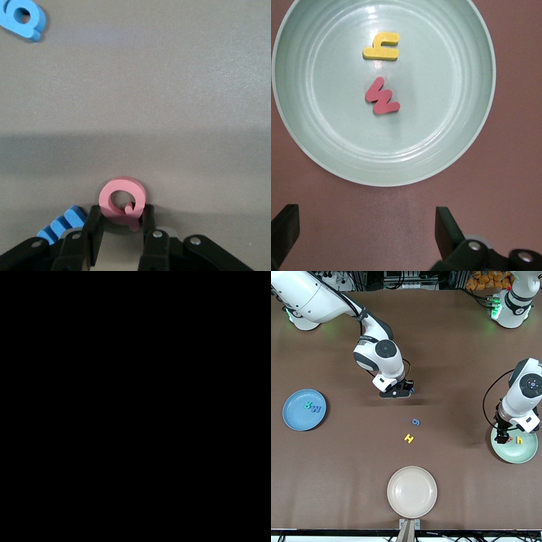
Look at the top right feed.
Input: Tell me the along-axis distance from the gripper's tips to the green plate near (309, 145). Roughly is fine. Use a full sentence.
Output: The green plate near (309, 145) lies ahead of the gripper tips, along the gripper axis, by 5 cm.
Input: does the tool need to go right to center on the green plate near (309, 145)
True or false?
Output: False
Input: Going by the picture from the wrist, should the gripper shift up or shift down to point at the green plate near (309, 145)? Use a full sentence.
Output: From the wrist cam's viewpoint, getting the tool on the green plate near (309, 145) means going up.
